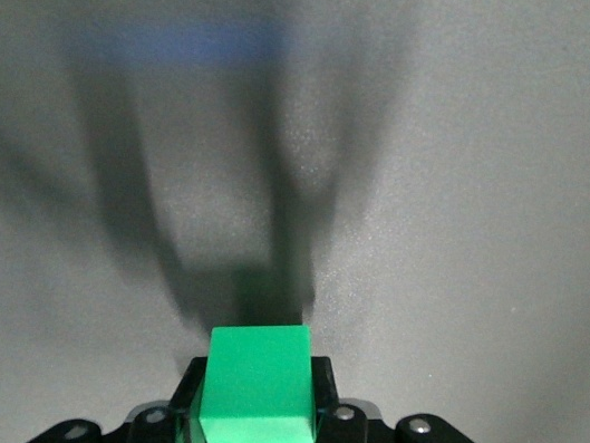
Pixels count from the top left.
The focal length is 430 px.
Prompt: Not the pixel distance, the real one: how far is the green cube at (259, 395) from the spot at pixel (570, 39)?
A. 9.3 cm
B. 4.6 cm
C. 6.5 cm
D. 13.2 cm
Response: D

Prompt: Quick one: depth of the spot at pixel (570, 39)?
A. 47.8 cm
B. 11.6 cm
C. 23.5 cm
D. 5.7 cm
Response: B

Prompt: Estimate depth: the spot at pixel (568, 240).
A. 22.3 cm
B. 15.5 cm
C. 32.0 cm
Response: B

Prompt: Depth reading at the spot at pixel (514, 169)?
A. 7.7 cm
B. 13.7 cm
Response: B

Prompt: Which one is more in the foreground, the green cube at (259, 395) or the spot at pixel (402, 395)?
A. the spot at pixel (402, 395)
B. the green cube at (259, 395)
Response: B

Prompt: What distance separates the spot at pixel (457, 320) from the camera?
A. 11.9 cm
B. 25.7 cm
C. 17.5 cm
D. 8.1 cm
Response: C

